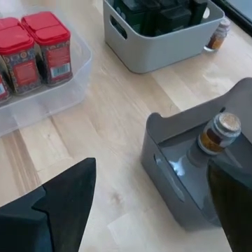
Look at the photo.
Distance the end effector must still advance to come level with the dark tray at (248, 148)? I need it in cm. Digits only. 22.2
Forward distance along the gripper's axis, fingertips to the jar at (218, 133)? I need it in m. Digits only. 0.178
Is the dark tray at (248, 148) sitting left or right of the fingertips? right
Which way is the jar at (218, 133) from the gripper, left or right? right
